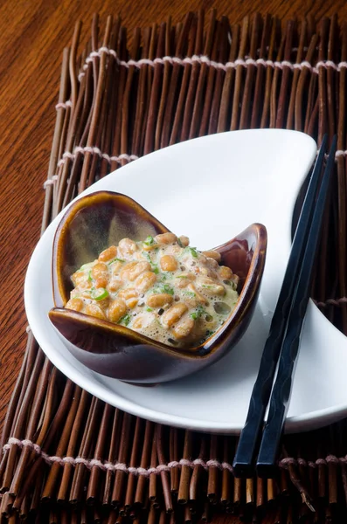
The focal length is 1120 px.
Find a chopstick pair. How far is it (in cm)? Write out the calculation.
Position in the image: (283, 334)
Endpoints: (249, 476), (333, 138)
Size in pixels = √((333 - 249)² + (476 - 138)²) = 348 px
Physical size ≈ 17.3 cm
Distance from the camera = focal length × physical size / size in pixels = 1120 × 17.3 / 348 = 55.7 cm
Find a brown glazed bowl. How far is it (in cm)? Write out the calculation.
Position in the image: (121, 340)
Endpoints: (52, 259), (243, 333)
Size in pixels = √((243 - 52)² + (333 - 259)²) = 205 px
Physical size ≈ 10.2 cm
Distance from the camera = focal length × physical size / size in pixels = 1120 × 10.2 / 205 = 55.7 cm
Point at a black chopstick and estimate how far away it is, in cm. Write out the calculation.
Position in the image: (294, 334)
Endpoints: (262, 475), (336, 137)
Size in pixels = √((336 - 262)² + (475 - 137)²) = 346 px
Physical size ≈ 16.6 cm
Distance from the camera = focal length × physical size / size in pixels = 1120 × 16.6 / 346 = 53.7 cm
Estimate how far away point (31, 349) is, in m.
0.63
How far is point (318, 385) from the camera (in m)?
0.57
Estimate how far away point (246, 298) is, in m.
0.56
